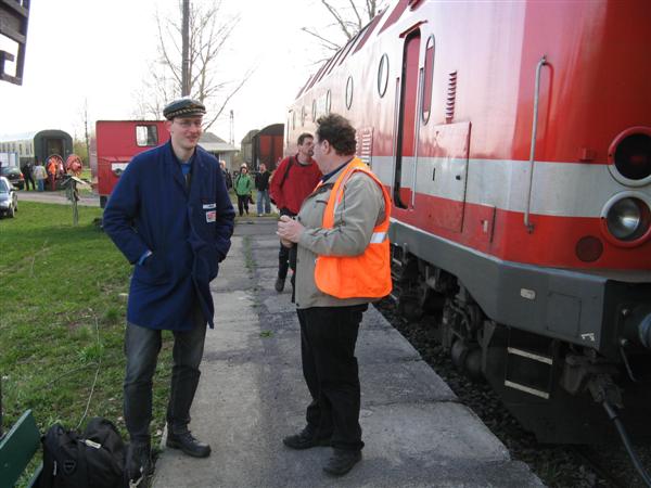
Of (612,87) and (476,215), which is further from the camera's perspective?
(476,215)

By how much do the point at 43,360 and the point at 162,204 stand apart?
3053 mm

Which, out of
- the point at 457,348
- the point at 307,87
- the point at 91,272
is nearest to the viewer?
the point at 457,348

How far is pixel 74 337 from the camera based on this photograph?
593 centimetres

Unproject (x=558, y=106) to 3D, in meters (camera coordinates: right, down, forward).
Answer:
(1.20, -0.71, 3.01)

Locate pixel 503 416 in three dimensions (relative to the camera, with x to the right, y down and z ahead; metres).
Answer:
(1.35, 1.31, 4.41)

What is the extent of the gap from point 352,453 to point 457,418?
100 centimetres

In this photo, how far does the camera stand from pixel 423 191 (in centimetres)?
461

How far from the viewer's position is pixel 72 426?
3.99 metres

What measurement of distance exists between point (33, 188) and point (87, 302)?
3063 cm

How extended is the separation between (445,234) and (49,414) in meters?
3.11

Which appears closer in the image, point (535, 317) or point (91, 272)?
point (535, 317)

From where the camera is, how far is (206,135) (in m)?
53.3

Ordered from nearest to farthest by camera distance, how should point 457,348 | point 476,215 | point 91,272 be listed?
point 476,215, point 457,348, point 91,272

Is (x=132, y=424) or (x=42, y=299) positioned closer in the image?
(x=132, y=424)

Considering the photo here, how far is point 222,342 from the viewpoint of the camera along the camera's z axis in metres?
5.65

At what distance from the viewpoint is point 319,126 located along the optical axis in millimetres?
3146

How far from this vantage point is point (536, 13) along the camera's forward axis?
312 centimetres

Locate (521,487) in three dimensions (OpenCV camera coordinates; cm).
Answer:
(104, 130, 311)

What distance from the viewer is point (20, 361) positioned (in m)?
5.38

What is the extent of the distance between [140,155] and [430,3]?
261 cm

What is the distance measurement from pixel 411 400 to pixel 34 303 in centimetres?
557

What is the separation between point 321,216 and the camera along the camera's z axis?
3.09 meters
